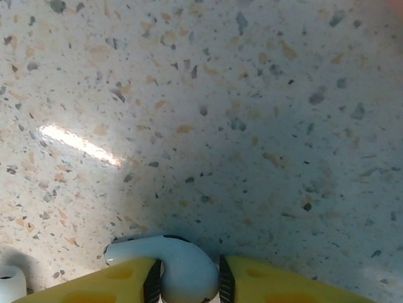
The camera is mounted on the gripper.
- How far is the point at (334, 275) away from the white earbud at (180, 268) in cm? Digits only.
= 4.1
- From the viewpoint of this shot, is the white earbud at (180, 268) under 5 centimeters away?
= no
- What's the distance from my viewpoint to the point at (224, 111) in cm? Digits only.
= 7.8
- Say how far the point at (112, 296) is from the point at (153, 261). I need it in cm. Digits only.
= 1.8
- Find the real distance, not the image one, between the point at (394, 32) and the point at (103, 35). I need it in cm. Digits only.
= 6.2
- Taking depth into account, what's the distance between the point at (374, 63) and the point at (224, 111) in cm? Digits only.
= 3.3
- is the camera less than 12 centimeters away from the point at (153, 261)
= yes
